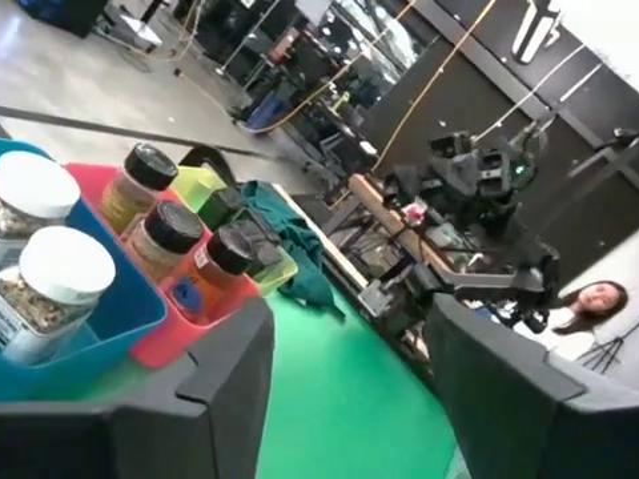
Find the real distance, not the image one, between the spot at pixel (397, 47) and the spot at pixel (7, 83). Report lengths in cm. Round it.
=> 251cm
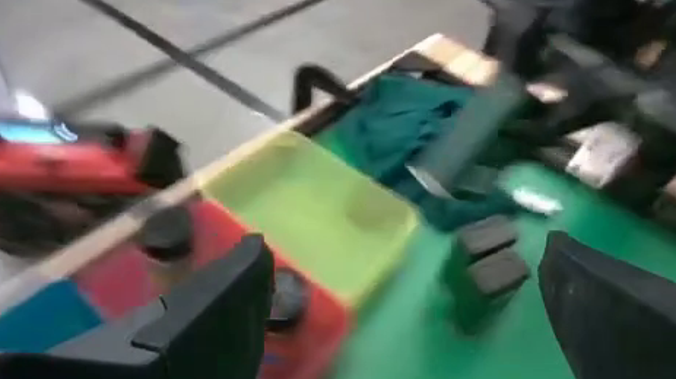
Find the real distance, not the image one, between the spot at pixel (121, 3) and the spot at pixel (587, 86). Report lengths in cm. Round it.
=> 281cm
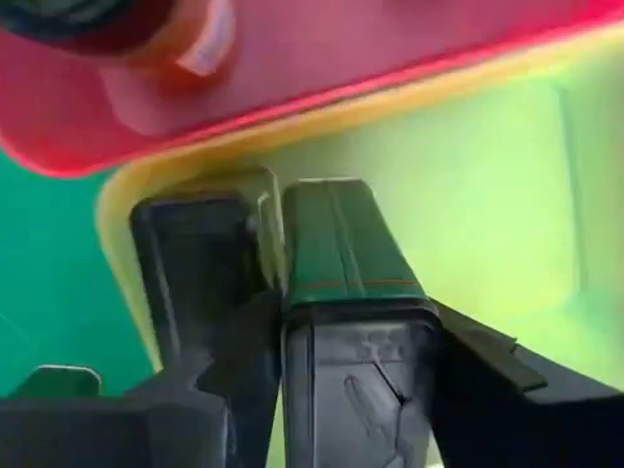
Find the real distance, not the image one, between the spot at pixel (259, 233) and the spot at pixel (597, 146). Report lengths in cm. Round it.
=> 15cm
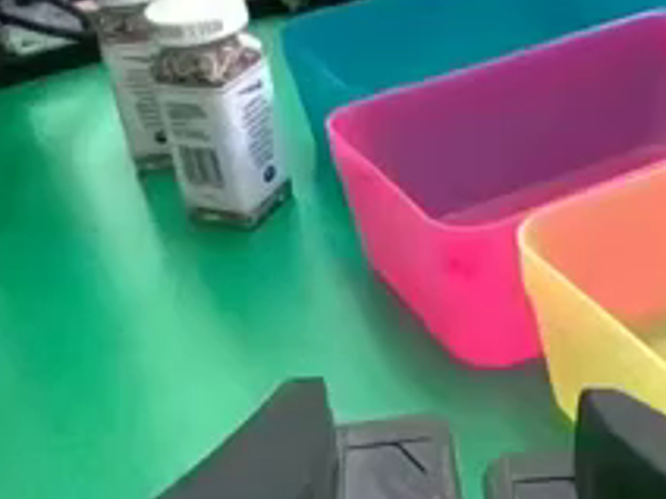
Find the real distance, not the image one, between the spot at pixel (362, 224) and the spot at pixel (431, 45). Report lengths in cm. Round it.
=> 18cm
